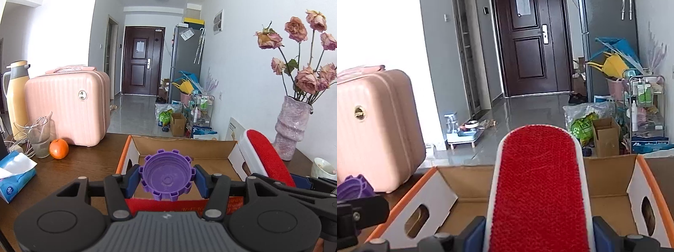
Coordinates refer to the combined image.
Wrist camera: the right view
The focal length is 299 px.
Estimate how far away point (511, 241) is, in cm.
12.0
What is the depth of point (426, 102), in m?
2.743
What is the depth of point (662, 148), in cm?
170.2
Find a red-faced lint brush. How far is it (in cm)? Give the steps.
Pixel: (540, 212)
Edge pixels: (486, 218), (590, 211)
Apparent size = √((590 - 486)² + (218 - 211)²) = 104 px
Real size ≈ 4.8 cm
Depth = focal length × real size / apparent size = 299 × 4.8 / 104 = 13.8 cm
